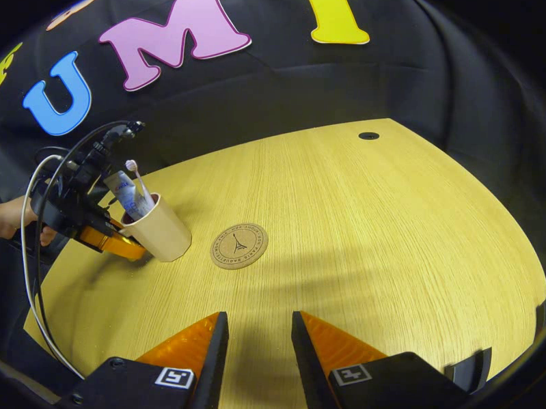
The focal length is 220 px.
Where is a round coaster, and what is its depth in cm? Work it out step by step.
Position in the image: (239, 246)
Edges: (212, 259), (265, 232)
Apparent size = sqrt((265 - 212)^2 + (259 - 232)^2) = 59 px
Real size ≈ 8.7 cm
Distance from the camera = focal length * real size / apparent size = 220 * 8.7 / 59 = 32.4 cm
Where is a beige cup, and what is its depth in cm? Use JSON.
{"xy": [157, 230], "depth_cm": 30.4}
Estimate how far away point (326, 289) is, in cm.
21.6
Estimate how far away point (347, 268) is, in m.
0.226
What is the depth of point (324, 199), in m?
0.329
